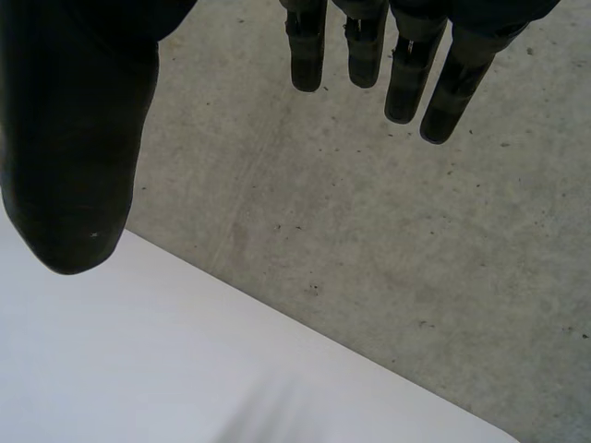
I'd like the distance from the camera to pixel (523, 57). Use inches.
About 23.1 in
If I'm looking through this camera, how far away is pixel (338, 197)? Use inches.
About 26.7 in
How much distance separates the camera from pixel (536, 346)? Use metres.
About 0.608 m
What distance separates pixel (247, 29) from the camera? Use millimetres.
About 702 mm
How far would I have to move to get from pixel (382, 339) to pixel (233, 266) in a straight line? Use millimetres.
About 321 mm
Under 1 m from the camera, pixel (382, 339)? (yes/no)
Yes
